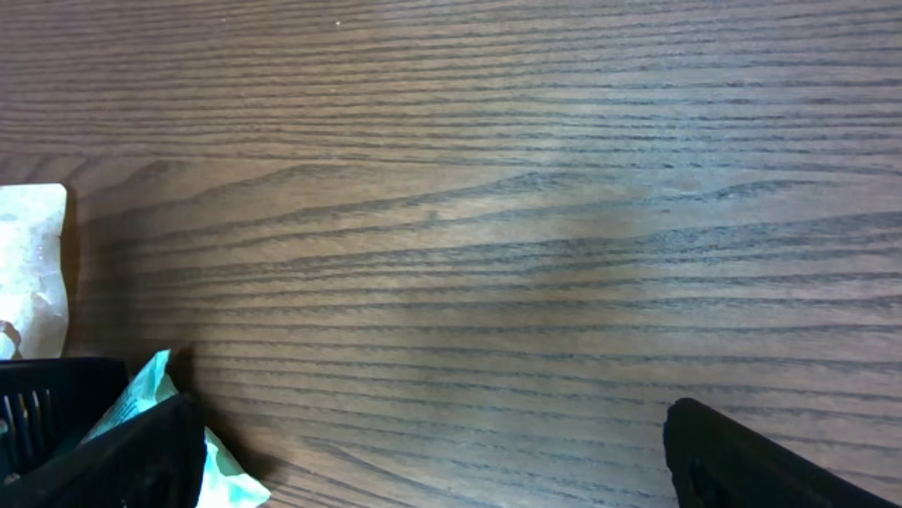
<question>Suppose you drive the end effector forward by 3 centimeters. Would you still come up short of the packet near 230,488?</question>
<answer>Yes.</answer>
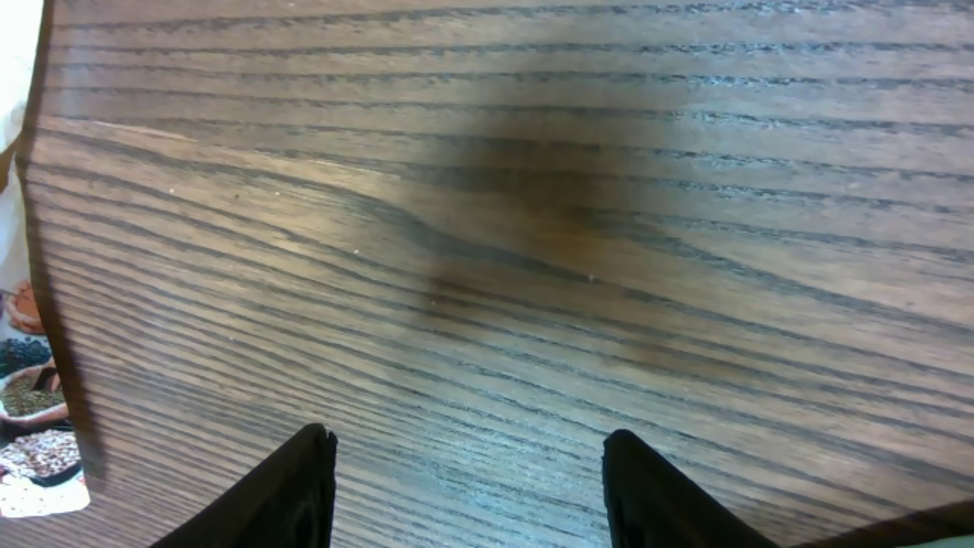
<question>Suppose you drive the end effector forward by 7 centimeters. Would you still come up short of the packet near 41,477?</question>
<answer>No.</answer>
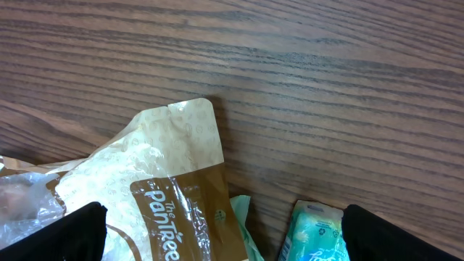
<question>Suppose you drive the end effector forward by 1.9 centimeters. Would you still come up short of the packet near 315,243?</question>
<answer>Yes.</answer>
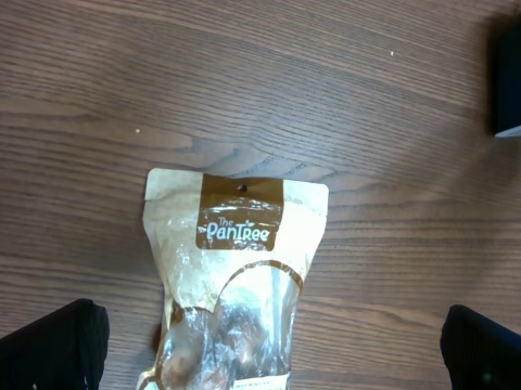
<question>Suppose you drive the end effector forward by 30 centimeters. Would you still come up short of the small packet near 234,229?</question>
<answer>No.</answer>
